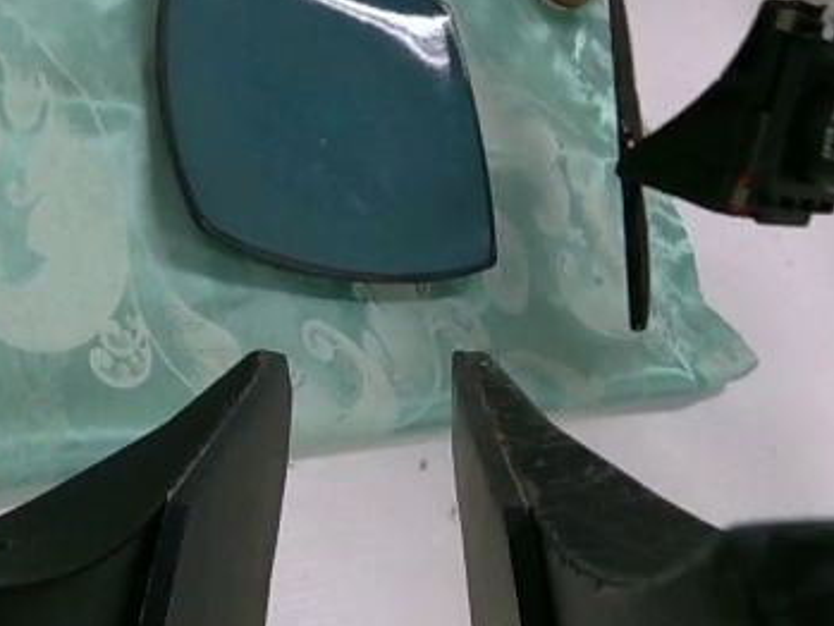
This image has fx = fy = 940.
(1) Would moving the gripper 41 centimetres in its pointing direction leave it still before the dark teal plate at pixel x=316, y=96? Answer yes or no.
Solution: no
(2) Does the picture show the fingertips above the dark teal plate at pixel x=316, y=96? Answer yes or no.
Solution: no
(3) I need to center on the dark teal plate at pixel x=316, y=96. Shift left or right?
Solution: left
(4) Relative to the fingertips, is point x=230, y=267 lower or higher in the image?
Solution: higher
